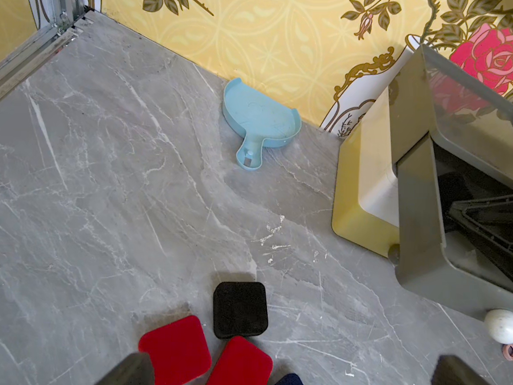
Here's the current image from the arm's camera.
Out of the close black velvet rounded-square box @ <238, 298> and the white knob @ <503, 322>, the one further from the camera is the close black velvet rounded-square box.
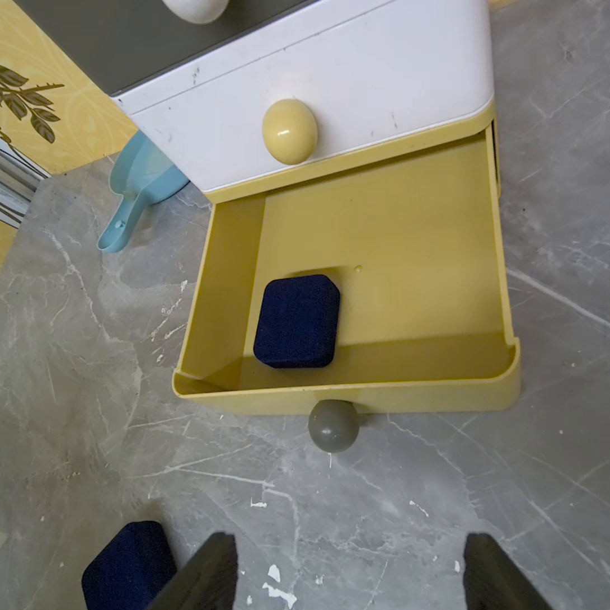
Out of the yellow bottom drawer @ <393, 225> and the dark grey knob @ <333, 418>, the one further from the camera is the yellow bottom drawer.
